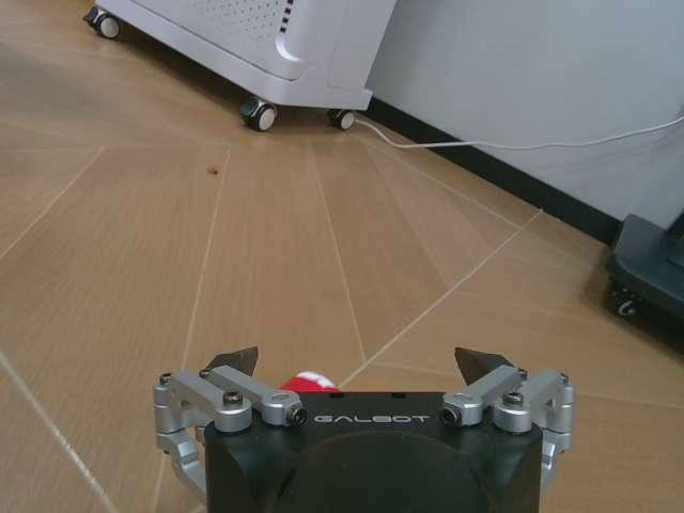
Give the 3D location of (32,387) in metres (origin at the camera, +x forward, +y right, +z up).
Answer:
(0.233, -0.170, -0.071)

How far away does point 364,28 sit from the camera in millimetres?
787

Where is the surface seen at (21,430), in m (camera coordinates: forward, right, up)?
(0.213, -0.161, -0.086)

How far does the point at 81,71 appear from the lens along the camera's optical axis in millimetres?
690

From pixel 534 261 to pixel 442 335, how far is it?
0.355m

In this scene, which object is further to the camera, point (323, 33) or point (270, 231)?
point (323, 33)

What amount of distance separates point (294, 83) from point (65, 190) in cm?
43.5

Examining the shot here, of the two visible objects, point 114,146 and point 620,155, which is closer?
point 114,146

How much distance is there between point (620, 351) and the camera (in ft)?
1.705

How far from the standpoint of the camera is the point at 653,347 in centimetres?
56.1

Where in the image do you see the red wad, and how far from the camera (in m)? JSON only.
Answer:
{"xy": [311, 381], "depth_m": 0.271}

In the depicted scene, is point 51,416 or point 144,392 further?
point 144,392

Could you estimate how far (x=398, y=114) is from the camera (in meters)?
1.132

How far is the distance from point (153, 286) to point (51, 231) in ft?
0.336

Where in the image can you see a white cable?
(481, 143)

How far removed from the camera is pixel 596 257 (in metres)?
0.824

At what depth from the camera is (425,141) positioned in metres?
1.102

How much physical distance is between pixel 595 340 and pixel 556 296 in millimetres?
87

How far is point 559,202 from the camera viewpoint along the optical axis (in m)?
0.961
